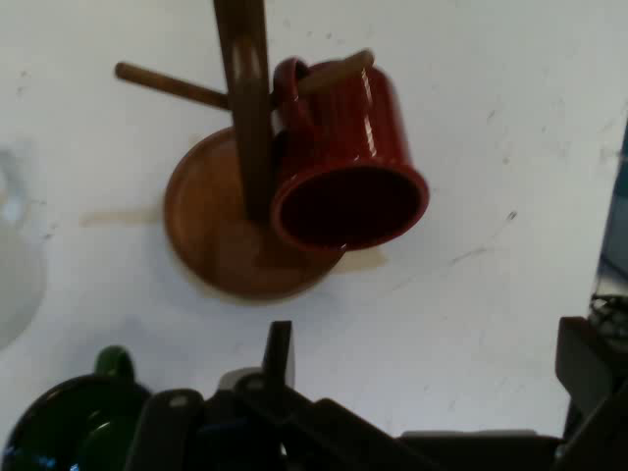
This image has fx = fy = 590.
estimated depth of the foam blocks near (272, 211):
not found
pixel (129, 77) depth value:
0.306 m
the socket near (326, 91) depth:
not found
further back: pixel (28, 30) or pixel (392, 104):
pixel (28, 30)
